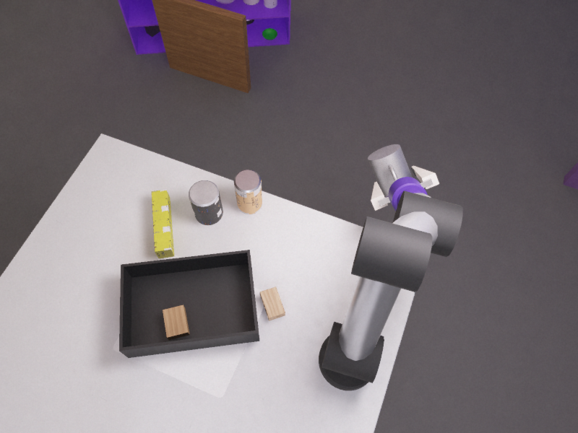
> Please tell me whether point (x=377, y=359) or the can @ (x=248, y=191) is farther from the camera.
can @ (x=248, y=191)
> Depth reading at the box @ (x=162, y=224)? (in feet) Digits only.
4.1
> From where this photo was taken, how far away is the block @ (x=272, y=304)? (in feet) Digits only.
3.9
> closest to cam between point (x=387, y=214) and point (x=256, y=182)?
point (x=256, y=182)
